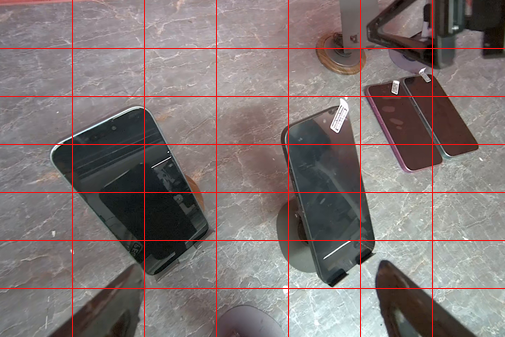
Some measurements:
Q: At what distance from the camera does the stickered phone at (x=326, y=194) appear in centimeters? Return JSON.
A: {"result_cm": 21.1}
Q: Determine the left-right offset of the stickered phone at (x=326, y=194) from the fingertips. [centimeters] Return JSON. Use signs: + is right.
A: {"right_cm": 6.1}
